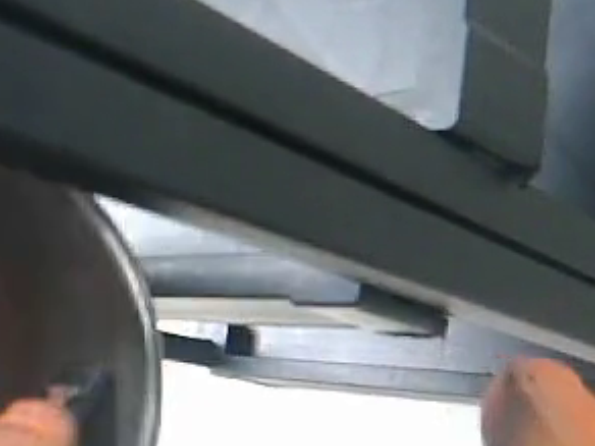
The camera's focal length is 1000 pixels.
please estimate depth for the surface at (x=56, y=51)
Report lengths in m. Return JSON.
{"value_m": 0.103}
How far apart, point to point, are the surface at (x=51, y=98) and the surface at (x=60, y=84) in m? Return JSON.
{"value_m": 0.002}
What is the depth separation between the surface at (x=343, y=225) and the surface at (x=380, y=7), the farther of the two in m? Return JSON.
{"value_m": 0.031}
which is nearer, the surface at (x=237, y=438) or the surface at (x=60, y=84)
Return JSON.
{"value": "surface at (x=60, y=84)"}
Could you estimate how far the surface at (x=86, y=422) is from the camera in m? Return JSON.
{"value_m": 0.105}
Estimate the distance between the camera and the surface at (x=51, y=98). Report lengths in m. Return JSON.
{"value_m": 0.103}
